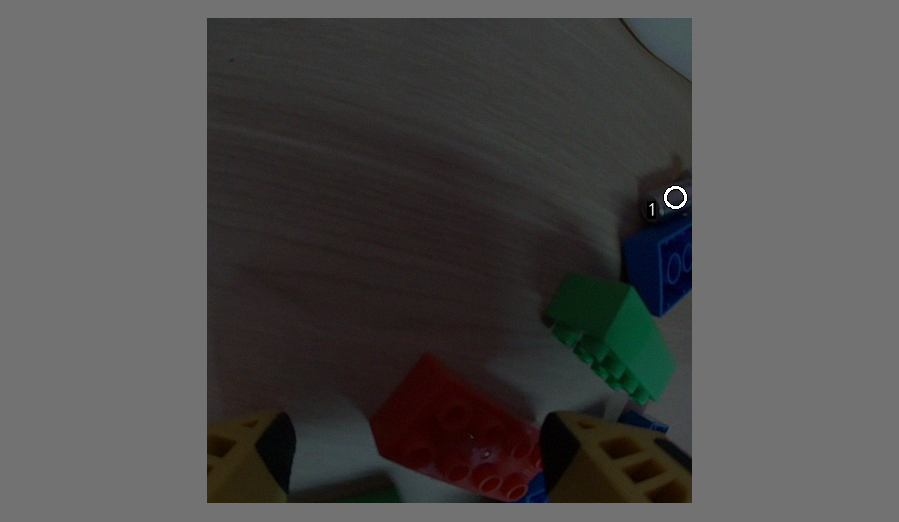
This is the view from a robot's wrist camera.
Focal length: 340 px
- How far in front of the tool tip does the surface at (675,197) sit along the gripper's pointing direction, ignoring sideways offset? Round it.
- approximately 2 inches
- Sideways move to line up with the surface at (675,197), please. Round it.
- right by 5 inches
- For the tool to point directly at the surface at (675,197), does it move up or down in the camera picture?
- up
